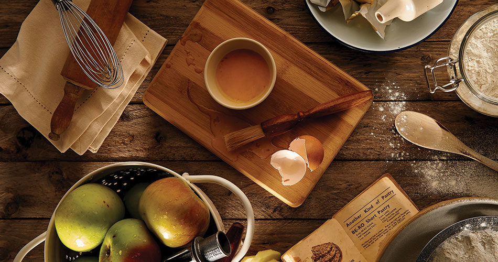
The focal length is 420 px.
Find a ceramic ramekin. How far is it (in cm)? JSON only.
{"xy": [220, 55], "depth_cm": 53.4}
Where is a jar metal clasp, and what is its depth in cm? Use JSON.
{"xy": [452, 78], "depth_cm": 53.0}
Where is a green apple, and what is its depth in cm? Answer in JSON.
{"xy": [87, 216], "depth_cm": 42.2}
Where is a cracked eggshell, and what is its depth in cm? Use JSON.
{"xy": [289, 166], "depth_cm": 52.5}
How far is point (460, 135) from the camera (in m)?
0.56
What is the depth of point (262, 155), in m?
0.54
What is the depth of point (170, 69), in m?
0.55
